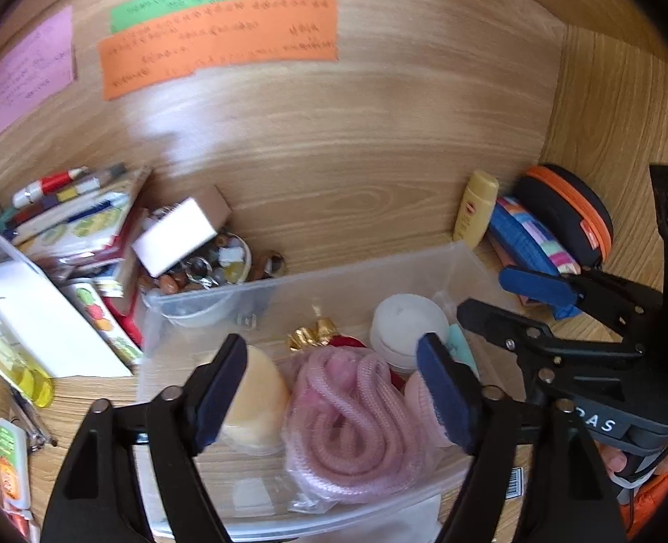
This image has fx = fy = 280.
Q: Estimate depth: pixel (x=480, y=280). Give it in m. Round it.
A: I'd say 0.20 m.
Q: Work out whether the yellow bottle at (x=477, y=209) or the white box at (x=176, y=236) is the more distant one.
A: The yellow bottle lies farther out.
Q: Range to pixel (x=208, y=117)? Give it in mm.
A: 192 mm or so.
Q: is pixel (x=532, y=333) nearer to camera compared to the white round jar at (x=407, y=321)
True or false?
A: True
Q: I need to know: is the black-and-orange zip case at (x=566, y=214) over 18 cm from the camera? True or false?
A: True
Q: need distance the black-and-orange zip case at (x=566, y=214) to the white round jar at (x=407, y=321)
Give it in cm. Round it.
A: Approximately 23 cm.
